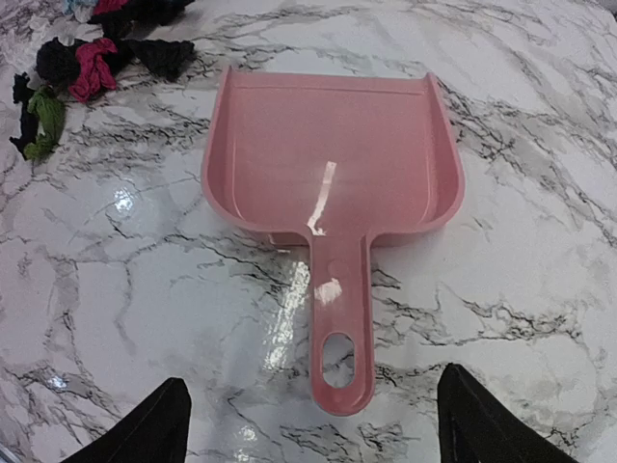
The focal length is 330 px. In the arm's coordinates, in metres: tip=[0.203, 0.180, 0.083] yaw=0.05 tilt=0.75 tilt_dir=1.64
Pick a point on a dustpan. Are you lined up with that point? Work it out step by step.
Dustpan: at (333, 155)
Going straight down, the gripper lands at: (305, 381)
Error right in the picture ≈ 0.019 m
Error up in the picture ≈ 0.121 m
Picture right, in the arm's axes = (cos(yaw), sin(yaw)) = (cos(0.05), sin(0.05)) = (0.999, 0.050)
Picture up, in the arm's axes = (-sin(yaw), cos(yaw)) = (-0.050, 0.999)
Move = error right × picture right + error up × picture up = 0.019 × (0.999, 0.050) + 0.121 × (-0.050, 0.999) = (0.013, 0.122) m
Goal = tip + move = (0.203, 0.180) + (0.013, 0.122) = (0.216, 0.302) m
Length of the move = √(0.013² + 0.122²) = 0.123 m
Lined up (within 0.02 m)? 0.123 ≥ 0.02, so no
